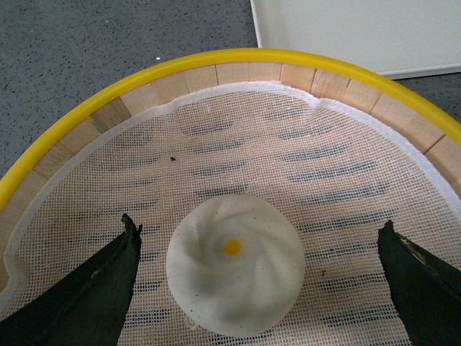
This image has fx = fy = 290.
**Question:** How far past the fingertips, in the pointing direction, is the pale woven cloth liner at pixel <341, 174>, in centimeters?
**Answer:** 5.3 cm

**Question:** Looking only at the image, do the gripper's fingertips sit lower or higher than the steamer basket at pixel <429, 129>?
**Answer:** lower

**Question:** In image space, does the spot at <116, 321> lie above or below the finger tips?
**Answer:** below

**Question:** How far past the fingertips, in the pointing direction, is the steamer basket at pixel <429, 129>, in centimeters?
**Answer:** 4.1 cm

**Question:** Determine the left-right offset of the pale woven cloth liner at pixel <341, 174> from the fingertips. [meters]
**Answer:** 0.050 m right

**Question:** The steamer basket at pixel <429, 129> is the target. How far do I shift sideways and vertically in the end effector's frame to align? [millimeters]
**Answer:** 79 mm right; 25 mm up

